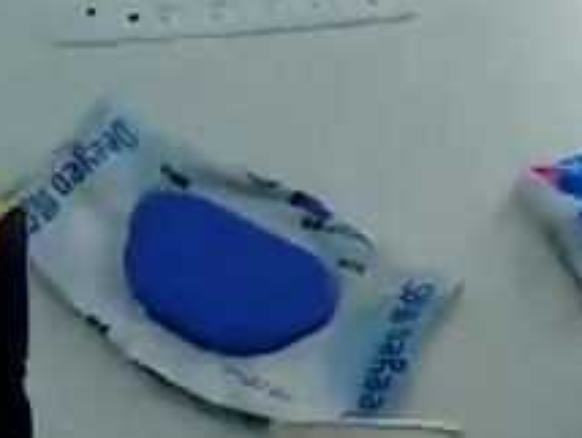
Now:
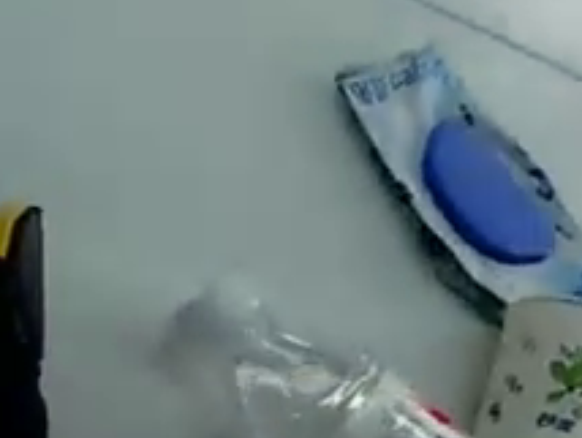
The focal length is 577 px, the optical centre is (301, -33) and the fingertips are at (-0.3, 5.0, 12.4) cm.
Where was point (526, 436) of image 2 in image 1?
out of view
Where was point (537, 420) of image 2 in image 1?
out of view
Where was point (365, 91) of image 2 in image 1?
[27, 214]
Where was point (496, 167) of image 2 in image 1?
[230, 225]
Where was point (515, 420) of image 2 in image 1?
out of view
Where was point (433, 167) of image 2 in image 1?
[140, 268]
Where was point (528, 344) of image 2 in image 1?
out of view
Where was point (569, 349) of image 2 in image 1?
out of view
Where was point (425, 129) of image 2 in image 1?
[122, 221]
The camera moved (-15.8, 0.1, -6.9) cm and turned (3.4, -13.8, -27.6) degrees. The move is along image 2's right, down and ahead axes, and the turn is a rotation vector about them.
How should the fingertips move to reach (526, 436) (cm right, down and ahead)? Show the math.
In image 1: out of view, so can't triangulate
Estimated depth ≈ 16.4 cm
Right of the camera ≈ 9.2 cm
Down from the camera ≈ 19.3 cm
Offset = (right, down, depth) - fingertips = (9.2, 19.3, 16.4) - (-0.3, 5.0, 12.4) = (9.5, 14.3, 4.0) cm
Between the fingers? no
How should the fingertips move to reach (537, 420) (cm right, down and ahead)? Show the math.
In image 1: out of view, so can't triangulate
Estimated depth ≈ 16.8 cm
Right of the camera ≈ 9.7 cm
Down from the camera ≈ 18.7 cm
Offset = (right, down, depth) - fingertips = (9.7, 18.7, 16.8) - (-0.3, 5.0, 12.4) = (10.0, 13.7, 4.4) cm
Between the fingers? no
